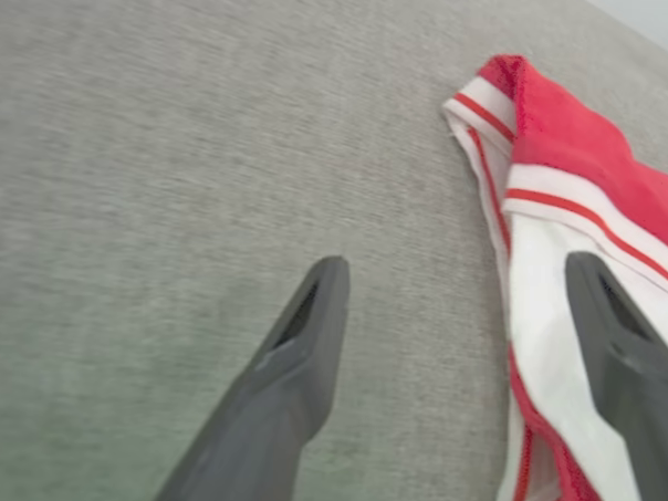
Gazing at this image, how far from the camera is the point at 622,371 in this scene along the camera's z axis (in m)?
0.07

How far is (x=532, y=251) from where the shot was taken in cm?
16.8

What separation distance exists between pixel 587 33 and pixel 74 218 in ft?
1.02

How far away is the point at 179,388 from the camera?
142 mm

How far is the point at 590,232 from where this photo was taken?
171 mm

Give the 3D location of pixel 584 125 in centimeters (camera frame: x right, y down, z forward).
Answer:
(9.2, -4.6, 18.7)

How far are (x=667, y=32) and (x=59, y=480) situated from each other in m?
0.74

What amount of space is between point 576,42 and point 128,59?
0.25 m

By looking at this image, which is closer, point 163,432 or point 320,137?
point 163,432

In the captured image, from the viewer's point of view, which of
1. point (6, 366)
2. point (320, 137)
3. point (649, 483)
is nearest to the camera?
point (649, 483)

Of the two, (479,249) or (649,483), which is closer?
(649,483)

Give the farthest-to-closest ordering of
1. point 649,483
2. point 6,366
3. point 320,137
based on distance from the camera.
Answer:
1. point 320,137
2. point 6,366
3. point 649,483

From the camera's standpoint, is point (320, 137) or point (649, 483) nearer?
point (649, 483)

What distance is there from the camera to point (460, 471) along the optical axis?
0.513ft

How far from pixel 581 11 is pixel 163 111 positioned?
30.4cm

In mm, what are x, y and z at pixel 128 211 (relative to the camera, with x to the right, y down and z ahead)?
(-51, -11, 154)

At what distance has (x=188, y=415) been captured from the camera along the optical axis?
0.14m

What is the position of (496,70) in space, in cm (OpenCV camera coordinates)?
(6.3, -7.2, 20.5)

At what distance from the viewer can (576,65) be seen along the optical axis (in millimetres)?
282

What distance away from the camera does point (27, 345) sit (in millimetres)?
136

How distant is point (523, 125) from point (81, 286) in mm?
137

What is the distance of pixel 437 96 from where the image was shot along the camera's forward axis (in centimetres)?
21.7

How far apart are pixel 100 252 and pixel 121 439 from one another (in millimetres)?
44
